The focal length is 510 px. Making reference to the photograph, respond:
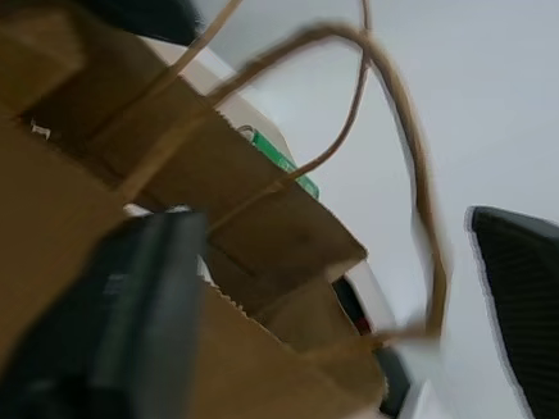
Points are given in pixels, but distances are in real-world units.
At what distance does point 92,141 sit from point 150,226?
207 millimetres

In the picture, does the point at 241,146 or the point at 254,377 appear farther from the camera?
the point at 241,146

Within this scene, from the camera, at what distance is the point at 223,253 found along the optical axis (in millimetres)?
323

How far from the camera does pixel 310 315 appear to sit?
0.299 metres

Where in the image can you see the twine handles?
[371, 57]

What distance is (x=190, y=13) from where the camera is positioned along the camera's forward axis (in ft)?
0.516

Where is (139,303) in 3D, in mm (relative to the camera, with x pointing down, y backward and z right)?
(12, -65, -18)

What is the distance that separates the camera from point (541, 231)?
0.264ft

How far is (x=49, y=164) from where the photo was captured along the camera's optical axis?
0.416ft

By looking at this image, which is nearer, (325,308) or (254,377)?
(254,377)

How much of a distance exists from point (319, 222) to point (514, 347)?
23.1 cm

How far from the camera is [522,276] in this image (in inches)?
3.24

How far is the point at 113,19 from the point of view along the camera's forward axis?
0.151m

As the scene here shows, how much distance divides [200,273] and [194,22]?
3.92 inches

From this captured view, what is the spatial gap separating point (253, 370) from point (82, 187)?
0.284 feet

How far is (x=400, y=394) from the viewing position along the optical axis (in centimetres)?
52.3

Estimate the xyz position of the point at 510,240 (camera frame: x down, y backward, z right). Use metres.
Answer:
(0.005, -0.086, 0.039)

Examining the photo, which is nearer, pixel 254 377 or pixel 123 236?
pixel 123 236
